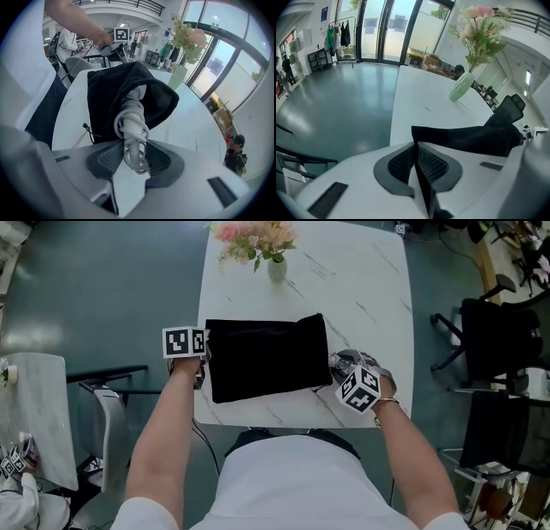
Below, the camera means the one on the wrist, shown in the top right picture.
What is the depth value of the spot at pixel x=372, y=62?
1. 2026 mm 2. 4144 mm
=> 1. 2026 mm
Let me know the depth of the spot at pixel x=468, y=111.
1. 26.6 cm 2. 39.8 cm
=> 1. 26.6 cm
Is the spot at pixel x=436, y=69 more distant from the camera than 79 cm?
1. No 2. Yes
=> 2. Yes
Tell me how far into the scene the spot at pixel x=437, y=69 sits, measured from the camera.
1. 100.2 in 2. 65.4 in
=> 2. 65.4 in
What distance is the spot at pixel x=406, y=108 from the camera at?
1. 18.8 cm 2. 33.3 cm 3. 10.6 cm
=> 1. 18.8 cm
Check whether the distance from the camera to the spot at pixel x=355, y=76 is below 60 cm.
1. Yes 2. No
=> 2. No
